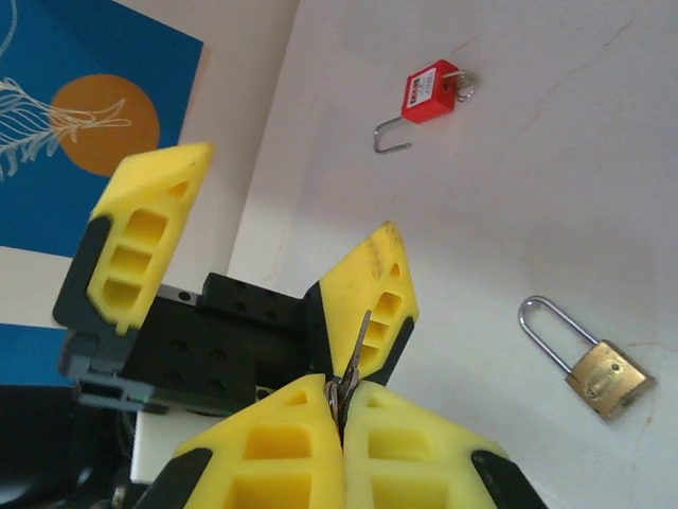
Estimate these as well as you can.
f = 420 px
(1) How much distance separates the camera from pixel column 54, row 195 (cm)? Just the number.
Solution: 65.1
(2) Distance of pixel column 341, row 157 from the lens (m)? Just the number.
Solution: 0.487
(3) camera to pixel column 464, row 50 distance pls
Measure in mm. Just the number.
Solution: 347
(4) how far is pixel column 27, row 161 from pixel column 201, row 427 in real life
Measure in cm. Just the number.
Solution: 65.0
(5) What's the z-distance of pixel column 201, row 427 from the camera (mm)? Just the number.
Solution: 176
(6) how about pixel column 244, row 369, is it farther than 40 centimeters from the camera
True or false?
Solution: False
